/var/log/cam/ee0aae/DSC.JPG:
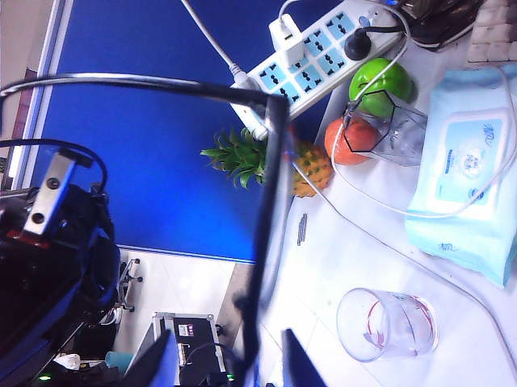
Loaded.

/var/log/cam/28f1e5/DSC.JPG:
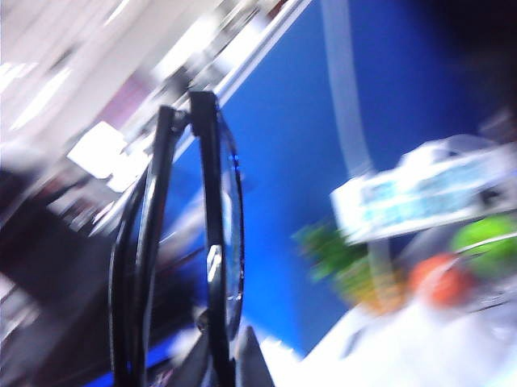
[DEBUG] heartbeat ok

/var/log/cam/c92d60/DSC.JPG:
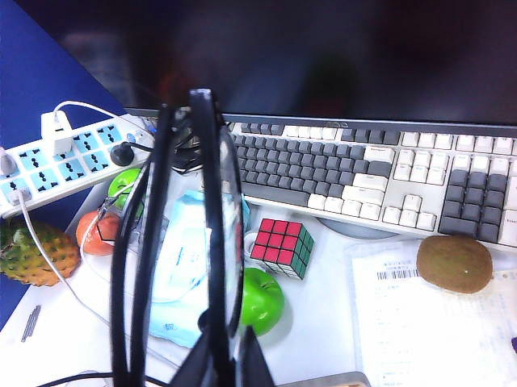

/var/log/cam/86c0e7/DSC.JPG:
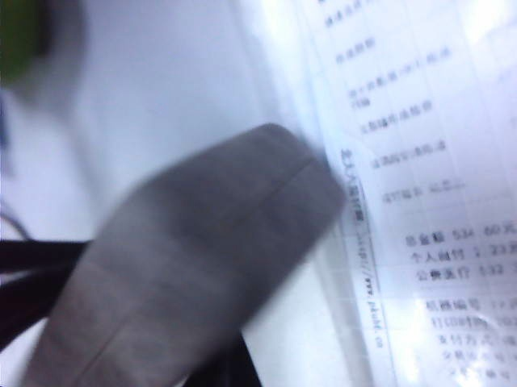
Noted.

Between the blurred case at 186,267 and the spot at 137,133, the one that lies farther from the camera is the spot at 137,133.
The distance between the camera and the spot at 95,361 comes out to 7.1 centimetres.
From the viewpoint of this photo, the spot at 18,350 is 28.8 centimetres away.
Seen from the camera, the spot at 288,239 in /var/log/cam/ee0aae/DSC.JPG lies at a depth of 73.1 centimetres.
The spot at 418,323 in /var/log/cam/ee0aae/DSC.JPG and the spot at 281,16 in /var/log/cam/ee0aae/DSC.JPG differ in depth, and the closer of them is the spot at 418,323 in /var/log/cam/ee0aae/DSC.JPG.
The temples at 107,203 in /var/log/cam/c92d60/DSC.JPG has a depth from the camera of 57.5 centimetres.
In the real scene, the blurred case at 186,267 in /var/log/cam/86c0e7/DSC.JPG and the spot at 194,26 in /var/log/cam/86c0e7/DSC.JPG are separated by 9.8 centimetres, point to point.
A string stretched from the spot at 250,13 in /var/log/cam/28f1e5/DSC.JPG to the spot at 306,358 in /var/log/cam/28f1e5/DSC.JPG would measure 392.7 centimetres.
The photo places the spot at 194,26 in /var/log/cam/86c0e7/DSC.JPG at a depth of 13.4 centimetres.
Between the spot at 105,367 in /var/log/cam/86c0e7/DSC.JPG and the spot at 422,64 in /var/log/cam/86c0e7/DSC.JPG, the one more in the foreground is the spot at 105,367 in /var/log/cam/86c0e7/DSC.JPG.
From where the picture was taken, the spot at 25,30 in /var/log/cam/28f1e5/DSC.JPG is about 381.4 centimetres away.
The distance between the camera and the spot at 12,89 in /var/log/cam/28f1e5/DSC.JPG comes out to 419.0 centimetres.
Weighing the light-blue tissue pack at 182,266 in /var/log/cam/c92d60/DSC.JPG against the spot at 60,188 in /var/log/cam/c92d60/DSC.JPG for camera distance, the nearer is the light-blue tissue pack at 182,266 in /var/log/cam/c92d60/DSC.JPG.
